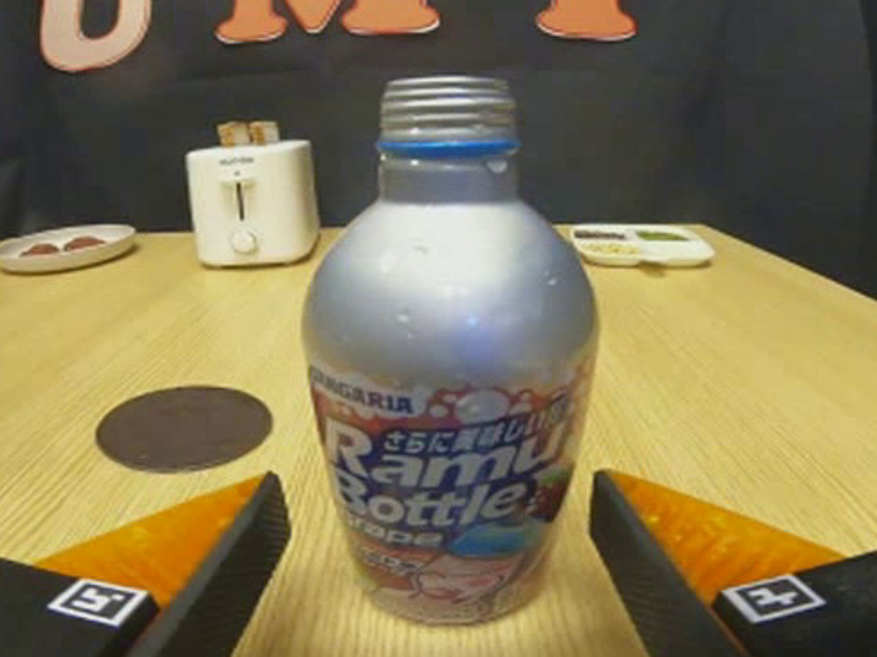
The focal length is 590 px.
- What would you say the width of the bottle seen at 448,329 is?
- Roughly 5.9 cm
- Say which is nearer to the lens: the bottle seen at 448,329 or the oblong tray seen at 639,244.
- The bottle
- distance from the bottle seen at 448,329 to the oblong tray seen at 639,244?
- Roughly 54.0 cm
